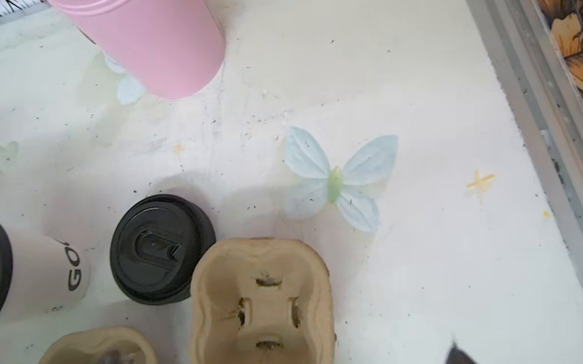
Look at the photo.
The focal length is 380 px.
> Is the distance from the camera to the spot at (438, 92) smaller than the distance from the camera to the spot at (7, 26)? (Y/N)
Y.
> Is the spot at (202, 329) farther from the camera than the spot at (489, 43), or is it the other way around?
spot at (489, 43)
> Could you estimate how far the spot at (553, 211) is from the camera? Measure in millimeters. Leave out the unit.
317
